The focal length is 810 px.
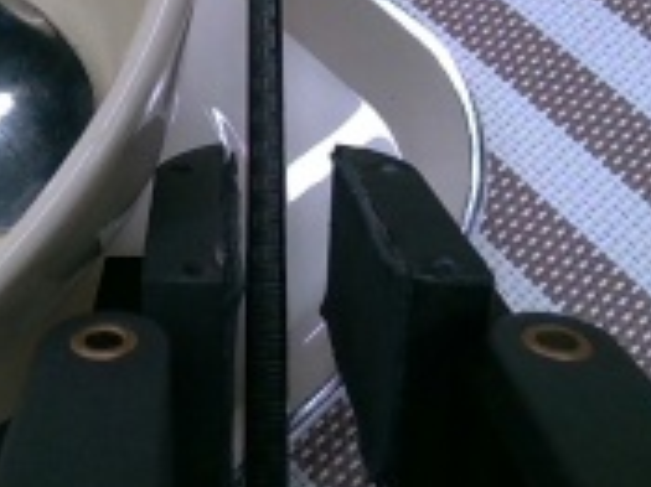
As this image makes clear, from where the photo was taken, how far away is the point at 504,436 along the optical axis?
0.071 meters

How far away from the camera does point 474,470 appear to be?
7.9cm

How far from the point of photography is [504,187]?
13.5cm

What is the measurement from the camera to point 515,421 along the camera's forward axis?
0.225ft

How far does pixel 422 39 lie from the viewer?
0.120 m

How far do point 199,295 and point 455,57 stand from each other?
8.4 centimetres

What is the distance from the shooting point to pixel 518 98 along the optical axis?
13.9 centimetres

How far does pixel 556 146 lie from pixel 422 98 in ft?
0.084

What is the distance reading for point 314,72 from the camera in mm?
137

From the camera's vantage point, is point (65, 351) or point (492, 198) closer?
point (65, 351)

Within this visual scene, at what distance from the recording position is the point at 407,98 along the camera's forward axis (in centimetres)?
12.8

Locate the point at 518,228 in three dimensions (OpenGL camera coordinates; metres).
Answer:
(0.030, 0.003, -0.134)

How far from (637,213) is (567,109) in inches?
0.78

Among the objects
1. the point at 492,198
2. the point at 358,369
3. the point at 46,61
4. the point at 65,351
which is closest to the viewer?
the point at 65,351

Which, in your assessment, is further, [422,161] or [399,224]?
[422,161]

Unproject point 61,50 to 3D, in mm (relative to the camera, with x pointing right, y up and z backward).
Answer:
(-39, 29, -115)

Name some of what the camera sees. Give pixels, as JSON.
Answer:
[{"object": "thin black rod", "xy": [262, 5]}]

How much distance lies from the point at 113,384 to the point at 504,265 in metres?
0.082
